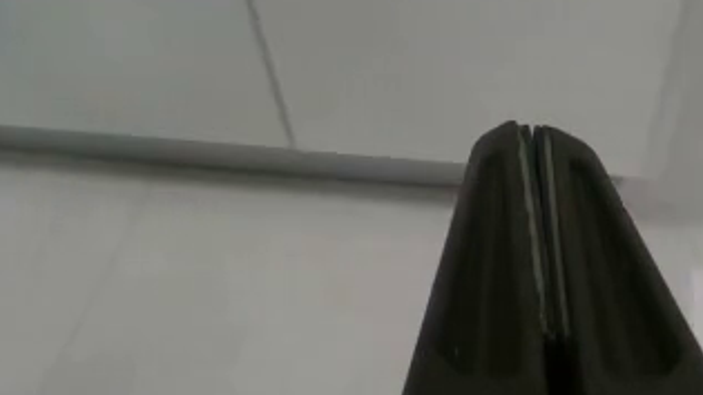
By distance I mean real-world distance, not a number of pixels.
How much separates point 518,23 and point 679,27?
146 millimetres

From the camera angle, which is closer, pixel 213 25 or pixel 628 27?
pixel 628 27

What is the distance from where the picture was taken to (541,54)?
26.93 inches

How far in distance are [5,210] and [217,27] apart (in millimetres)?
413

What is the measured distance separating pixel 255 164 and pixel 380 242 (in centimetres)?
20.4

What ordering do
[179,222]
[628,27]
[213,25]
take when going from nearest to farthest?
[628,27] < [213,25] < [179,222]

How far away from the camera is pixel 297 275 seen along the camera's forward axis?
2.847 ft

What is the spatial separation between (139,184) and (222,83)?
226 millimetres

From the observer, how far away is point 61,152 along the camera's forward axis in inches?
41.22

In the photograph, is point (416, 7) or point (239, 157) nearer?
point (416, 7)

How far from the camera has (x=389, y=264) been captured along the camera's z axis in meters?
0.856

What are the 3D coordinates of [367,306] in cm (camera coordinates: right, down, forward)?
(1.9, 12.2, 82.8)

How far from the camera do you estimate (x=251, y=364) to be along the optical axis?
808mm

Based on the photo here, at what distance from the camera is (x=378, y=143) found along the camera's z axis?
84.8 centimetres

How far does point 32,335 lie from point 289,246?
28.9cm

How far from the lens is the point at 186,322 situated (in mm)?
852

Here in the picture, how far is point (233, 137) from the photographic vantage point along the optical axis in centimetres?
90.4

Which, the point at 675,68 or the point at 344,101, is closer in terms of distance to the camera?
the point at 675,68

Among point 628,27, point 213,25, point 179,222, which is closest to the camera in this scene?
point 628,27

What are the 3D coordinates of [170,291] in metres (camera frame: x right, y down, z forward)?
(-0.201, 0.106, 0.882)

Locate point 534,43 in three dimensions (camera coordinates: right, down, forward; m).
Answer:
(0.173, -0.146, 0.675)

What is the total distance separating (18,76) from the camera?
0.887 m

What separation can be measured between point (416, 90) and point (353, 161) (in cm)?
17.6
